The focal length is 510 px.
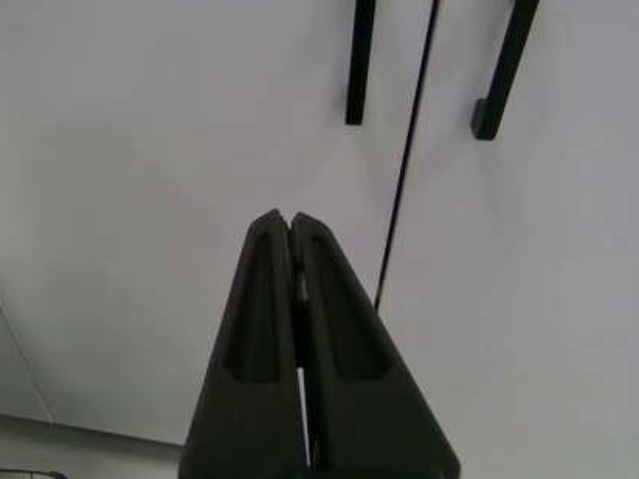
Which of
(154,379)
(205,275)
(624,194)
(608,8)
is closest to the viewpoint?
(608,8)

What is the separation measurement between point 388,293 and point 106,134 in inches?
9.48

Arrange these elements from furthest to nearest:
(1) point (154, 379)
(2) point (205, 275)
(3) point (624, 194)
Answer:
(1) point (154, 379)
(2) point (205, 275)
(3) point (624, 194)

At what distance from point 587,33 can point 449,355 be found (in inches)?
10.35

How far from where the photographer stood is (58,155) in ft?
1.167

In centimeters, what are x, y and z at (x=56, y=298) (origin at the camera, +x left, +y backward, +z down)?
(25.1, -45.9, 5.7)

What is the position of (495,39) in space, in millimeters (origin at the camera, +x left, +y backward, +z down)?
(-91, -280, -105)

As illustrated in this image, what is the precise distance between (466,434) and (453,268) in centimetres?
21.8

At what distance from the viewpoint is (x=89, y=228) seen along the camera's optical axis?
15.64 inches

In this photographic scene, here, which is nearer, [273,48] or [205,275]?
[273,48]

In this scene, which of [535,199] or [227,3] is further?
[535,199]

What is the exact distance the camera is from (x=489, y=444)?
520mm

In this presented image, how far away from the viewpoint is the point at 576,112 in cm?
30.1

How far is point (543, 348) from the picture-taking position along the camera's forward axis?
42.3cm

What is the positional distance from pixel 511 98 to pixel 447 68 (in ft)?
0.130

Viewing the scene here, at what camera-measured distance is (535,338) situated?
0.418 m

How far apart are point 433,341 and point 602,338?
0.120 metres

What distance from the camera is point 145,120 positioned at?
12.99 inches

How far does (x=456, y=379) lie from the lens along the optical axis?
46.0 centimetres

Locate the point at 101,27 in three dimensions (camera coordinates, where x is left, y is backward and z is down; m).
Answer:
(0.131, -0.293, -0.128)

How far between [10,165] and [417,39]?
0.306 metres

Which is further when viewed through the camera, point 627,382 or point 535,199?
point 627,382

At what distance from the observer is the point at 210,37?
11.48 inches
